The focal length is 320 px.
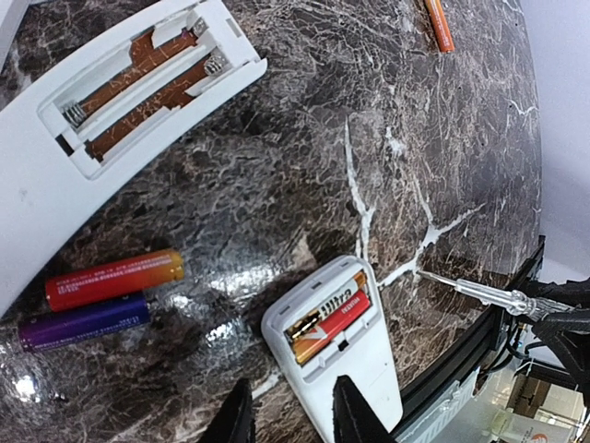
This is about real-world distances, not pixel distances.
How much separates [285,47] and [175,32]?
0.162 ft

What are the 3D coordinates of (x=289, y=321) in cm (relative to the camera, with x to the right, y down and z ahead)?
(0.1, 3.6, 11.2)

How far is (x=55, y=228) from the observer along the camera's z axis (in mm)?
60

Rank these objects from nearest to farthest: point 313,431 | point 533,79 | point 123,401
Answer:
point 123,401, point 313,431, point 533,79

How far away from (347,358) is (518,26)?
1.706ft

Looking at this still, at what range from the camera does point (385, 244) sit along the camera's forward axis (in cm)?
16.0

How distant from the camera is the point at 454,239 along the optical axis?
0.688 feet

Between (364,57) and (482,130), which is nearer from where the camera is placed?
(364,57)

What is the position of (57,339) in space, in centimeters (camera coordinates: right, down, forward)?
(-6.6, 3.3, 7.0)

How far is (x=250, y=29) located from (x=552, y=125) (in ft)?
1.882

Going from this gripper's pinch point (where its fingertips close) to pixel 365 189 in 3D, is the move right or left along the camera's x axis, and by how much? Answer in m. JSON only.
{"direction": "right", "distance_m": 0.035}

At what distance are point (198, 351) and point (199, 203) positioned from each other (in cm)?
5.4

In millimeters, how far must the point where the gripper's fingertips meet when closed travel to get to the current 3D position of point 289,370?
24

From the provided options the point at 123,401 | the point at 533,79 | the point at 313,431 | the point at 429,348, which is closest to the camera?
the point at 123,401

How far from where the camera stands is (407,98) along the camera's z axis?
0.159 meters

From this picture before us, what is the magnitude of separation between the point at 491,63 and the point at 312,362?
1.033 ft

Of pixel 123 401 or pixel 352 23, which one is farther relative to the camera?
pixel 352 23

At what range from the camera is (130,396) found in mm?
93

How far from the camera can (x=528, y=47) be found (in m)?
0.355

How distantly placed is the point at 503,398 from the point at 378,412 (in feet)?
1.927

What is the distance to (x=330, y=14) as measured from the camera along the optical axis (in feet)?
0.404

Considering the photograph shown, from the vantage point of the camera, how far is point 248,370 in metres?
0.120

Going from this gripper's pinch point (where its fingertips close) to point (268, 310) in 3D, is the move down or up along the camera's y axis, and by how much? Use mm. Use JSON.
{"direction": "up", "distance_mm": 20}

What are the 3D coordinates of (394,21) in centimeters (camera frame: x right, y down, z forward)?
(6.1, -11.5, 14.9)

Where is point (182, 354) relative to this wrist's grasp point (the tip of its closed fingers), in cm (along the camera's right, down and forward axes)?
(-4.0, -0.6, 1.1)

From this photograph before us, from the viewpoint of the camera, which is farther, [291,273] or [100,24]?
[291,273]

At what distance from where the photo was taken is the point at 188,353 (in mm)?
105
